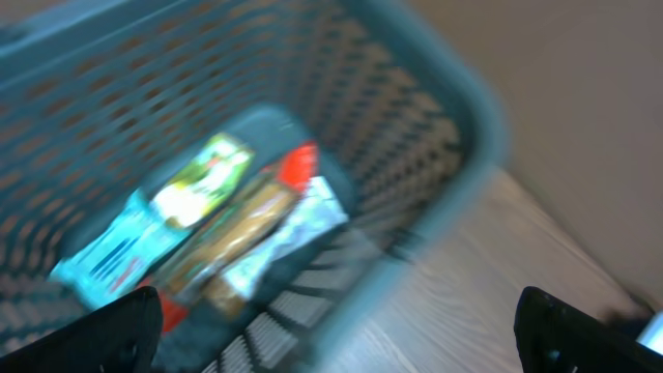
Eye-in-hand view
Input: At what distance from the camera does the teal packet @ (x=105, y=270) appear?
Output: Maybe 0.378 meters.
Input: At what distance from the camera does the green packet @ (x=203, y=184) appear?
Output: Maybe 0.432 meters.
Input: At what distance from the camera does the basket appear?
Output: Maybe 0.306 meters.
